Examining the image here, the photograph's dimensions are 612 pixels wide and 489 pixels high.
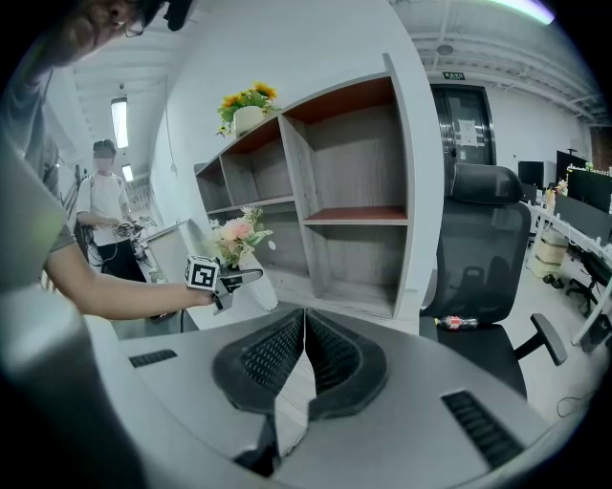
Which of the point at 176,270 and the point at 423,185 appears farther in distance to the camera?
the point at 176,270

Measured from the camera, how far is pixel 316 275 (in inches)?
17.49

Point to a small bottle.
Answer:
(455, 323)

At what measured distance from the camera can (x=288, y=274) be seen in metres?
0.64

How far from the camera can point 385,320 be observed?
0.34 meters

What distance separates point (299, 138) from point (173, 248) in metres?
1.23

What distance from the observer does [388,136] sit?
276mm

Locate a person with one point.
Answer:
(106,221)

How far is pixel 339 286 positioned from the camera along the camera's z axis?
503mm

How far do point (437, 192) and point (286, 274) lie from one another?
617mm

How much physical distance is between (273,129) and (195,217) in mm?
1271

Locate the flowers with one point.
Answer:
(234, 236)

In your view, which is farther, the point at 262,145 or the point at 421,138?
the point at 262,145

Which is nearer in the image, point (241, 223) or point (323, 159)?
point (241, 223)

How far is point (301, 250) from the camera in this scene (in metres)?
0.60

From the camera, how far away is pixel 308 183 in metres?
0.38

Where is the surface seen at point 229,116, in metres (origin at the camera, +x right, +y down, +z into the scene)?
(-0.244, -0.399, 0.337)

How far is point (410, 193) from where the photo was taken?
0.22 meters

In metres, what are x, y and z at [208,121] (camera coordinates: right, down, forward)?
(-0.549, -0.673, 0.570)

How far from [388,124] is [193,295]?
64.7 cm
